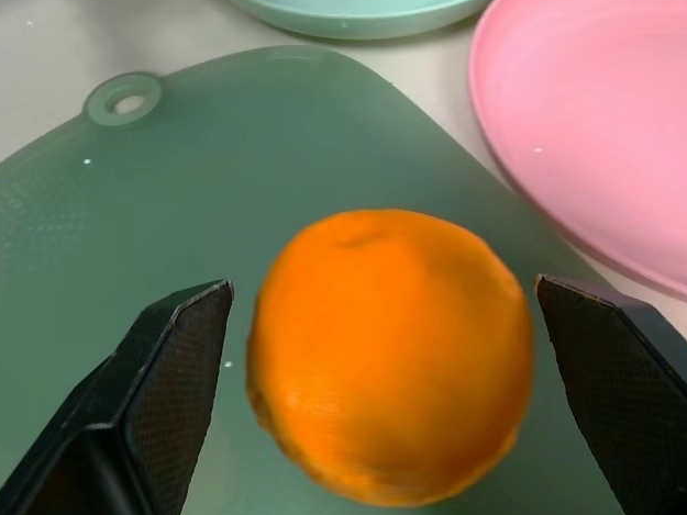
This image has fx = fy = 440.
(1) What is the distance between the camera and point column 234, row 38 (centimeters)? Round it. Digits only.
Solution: 22
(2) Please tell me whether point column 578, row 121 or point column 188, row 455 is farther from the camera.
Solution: point column 578, row 121
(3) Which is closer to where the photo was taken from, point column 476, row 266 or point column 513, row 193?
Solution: point column 476, row 266
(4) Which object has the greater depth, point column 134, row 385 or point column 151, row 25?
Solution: point column 151, row 25
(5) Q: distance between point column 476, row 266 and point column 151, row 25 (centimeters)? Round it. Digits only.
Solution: 23
